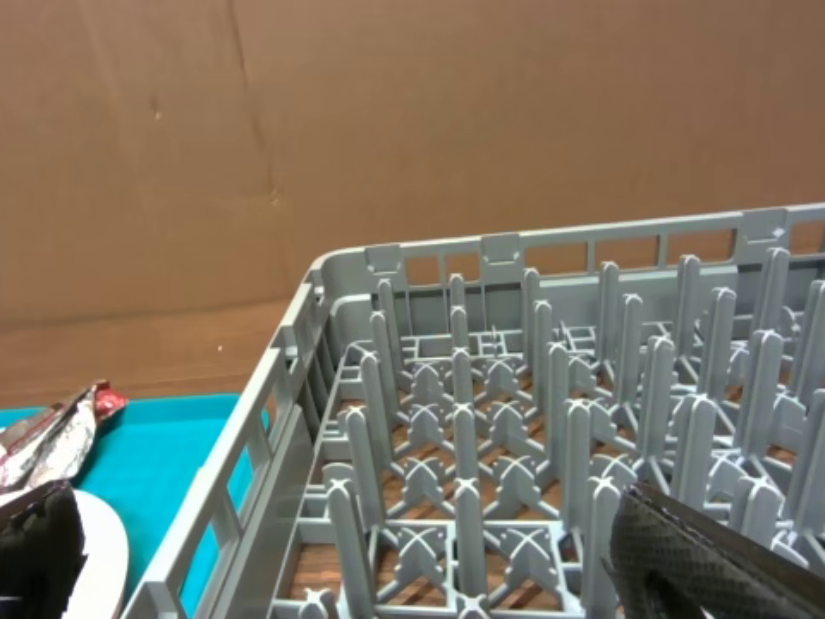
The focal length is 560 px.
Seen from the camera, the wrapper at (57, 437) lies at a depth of 403 millimetres.
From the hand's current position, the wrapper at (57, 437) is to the left.
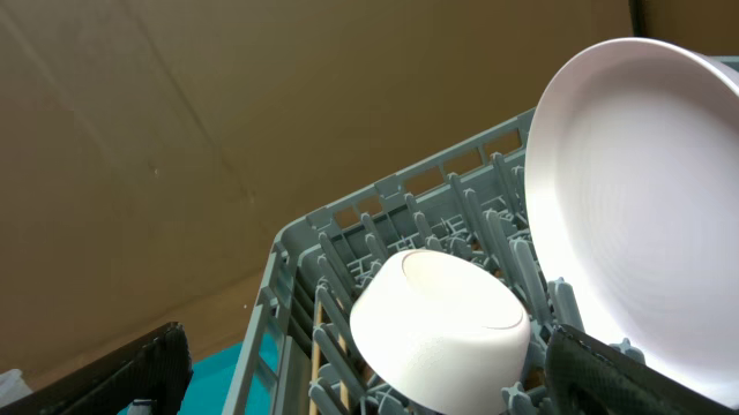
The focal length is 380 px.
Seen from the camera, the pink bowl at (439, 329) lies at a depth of 202 millimetres.
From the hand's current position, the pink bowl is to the right.
